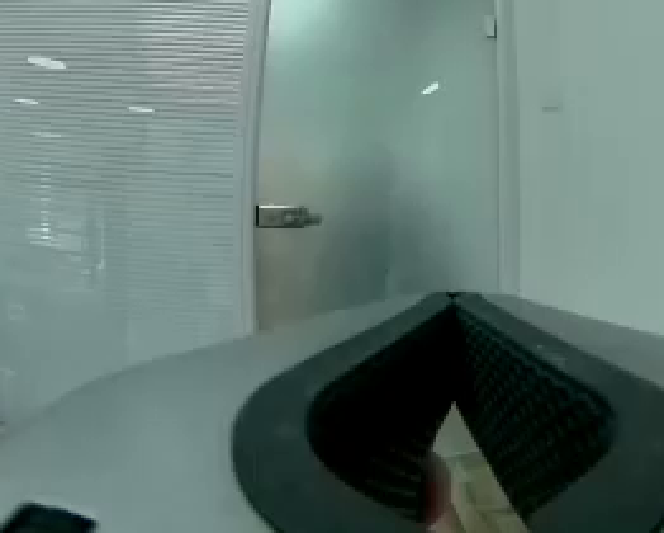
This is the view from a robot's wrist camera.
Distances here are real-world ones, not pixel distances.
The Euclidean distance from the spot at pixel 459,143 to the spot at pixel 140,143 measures 41.6 in.
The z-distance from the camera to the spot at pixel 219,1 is 41.5 in.
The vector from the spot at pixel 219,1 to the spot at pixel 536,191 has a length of 50.4 in.
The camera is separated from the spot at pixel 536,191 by 48.0 in.
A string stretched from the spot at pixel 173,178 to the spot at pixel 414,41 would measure 36.1 in.
